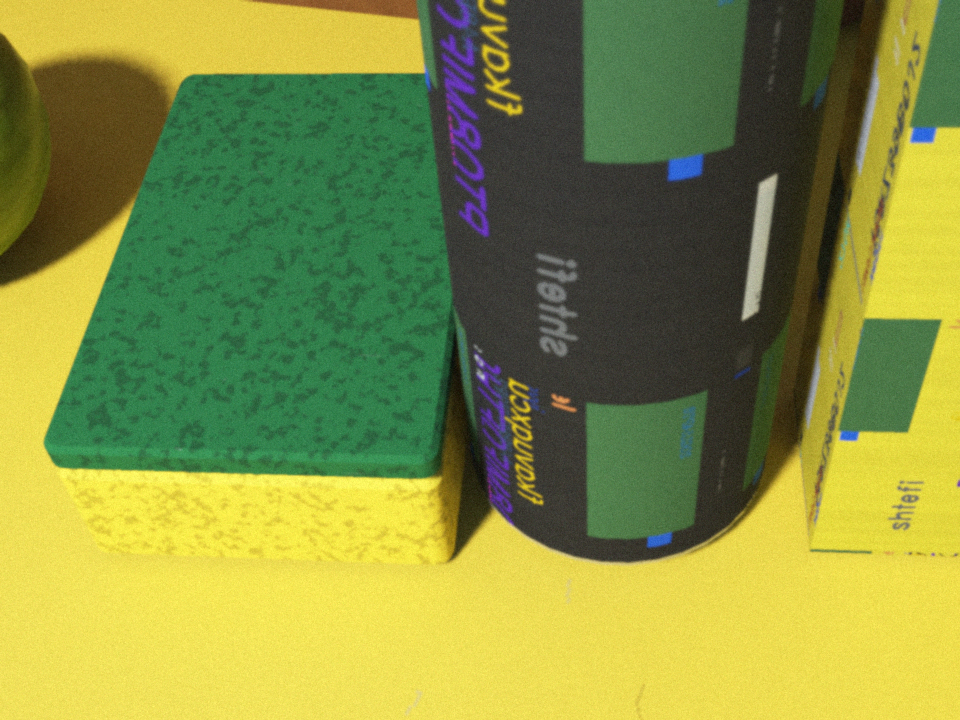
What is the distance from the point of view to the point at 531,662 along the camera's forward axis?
208 mm

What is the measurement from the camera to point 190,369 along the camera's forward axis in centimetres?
21.2

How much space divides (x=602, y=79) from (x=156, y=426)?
0.101 meters

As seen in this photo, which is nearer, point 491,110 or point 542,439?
point 491,110

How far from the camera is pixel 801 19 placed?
141mm

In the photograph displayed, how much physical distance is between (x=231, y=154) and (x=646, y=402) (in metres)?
0.108

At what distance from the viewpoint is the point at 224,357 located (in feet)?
0.700

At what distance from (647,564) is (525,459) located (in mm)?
34

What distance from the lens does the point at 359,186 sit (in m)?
0.239

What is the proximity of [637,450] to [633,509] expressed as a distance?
0.015 meters

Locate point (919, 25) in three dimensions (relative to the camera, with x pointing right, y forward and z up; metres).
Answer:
(0.050, 0.144, 0.038)

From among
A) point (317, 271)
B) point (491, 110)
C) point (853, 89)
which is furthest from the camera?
point (317, 271)

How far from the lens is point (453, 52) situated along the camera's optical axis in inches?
5.89

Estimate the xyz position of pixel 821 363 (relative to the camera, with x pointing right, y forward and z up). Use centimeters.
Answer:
(5.6, 20.8, -0.1)

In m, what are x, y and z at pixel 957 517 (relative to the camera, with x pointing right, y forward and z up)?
(0.077, 0.206, -0.025)

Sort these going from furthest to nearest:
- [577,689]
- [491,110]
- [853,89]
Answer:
[577,689] > [853,89] > [491,110]

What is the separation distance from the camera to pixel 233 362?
213 mm

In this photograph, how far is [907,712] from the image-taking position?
0.651ft

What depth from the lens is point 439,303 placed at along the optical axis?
218mm

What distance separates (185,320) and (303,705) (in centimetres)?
6.8

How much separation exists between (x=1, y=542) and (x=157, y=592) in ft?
0.107

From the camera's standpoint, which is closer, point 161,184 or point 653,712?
point 653,712

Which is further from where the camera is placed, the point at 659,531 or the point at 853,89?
the point at 659,531
